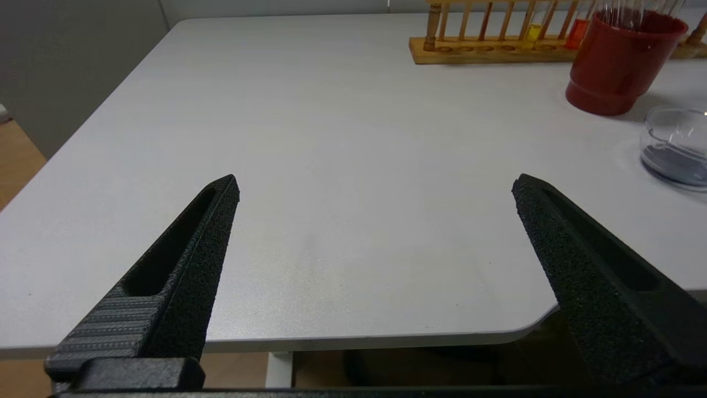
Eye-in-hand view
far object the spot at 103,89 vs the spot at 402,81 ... the spot at 103,89
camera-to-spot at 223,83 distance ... 44.6 centimeters
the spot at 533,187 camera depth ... 11.5 centimeters
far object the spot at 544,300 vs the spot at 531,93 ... the spot at 531,93
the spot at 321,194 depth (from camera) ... 30.7 centimeters
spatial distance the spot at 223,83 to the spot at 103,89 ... 52.1 centimeters
